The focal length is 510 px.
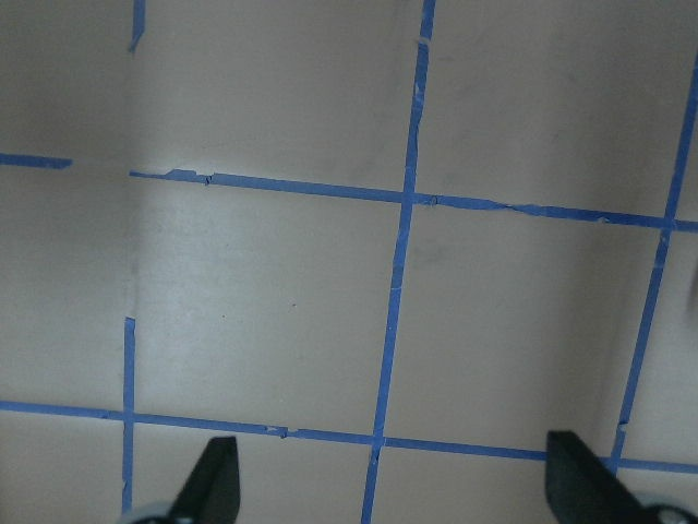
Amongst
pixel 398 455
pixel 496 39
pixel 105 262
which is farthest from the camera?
pixel 398 455

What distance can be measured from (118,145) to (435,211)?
28.7 centimetres

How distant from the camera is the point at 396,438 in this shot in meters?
0.500

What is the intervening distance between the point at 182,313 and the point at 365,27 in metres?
0.303

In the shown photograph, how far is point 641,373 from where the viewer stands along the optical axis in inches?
19.09

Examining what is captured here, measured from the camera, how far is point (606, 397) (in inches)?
19.29

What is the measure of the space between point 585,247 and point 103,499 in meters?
0.534

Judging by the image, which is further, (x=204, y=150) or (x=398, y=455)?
(x=398, y=455)

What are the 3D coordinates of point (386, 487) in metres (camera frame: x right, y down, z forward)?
(0.035, 0.227, 0.510)

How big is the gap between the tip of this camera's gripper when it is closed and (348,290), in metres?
0.313

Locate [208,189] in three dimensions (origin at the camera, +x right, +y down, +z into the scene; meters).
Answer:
(-0.127, -0.065, 0.454)

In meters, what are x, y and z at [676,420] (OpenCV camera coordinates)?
(0.318, 0.155, 0.494)

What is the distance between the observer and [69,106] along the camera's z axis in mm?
441

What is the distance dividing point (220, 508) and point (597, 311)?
1.425 feet

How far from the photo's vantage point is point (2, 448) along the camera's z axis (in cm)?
50.5

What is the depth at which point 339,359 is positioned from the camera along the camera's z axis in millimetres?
484

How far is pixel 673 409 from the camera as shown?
0.492m

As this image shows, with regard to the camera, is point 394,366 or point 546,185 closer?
point 546,185

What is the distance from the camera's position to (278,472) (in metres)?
0.508

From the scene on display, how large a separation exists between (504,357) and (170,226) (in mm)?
334

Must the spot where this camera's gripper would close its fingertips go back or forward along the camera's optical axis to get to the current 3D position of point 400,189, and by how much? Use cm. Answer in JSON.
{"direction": "forward", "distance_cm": 29.3}

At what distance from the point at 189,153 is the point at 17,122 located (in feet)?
0.501

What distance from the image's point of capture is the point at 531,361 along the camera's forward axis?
1.586 feet

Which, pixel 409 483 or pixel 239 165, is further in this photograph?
pixel 409 483

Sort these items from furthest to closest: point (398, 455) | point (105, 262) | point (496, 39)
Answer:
1. point (398, 455)
2. point (105, 262)
3. point (496, 39)

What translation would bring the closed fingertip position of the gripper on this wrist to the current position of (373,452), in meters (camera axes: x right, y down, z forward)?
(0.010, 0.131, 0.343)

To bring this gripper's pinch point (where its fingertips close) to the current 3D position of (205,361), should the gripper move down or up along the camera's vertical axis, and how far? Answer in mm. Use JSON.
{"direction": "down", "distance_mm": 38}
